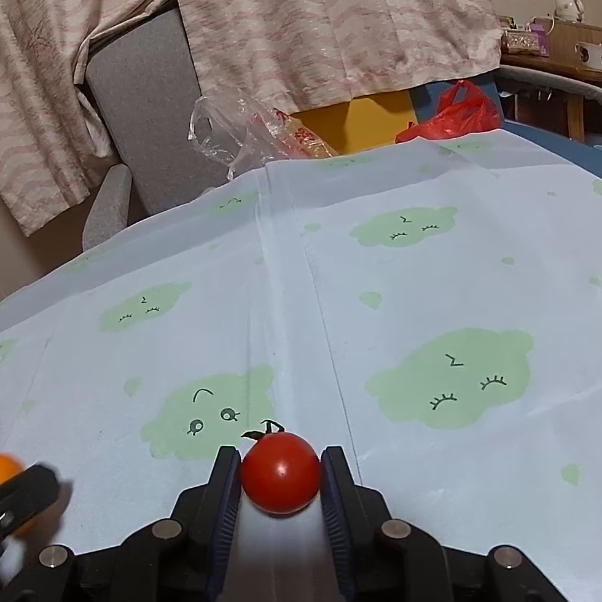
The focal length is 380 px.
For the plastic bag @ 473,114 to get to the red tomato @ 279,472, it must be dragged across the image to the left.
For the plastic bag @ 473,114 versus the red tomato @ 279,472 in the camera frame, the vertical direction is up.
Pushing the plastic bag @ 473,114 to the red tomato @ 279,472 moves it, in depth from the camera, closer
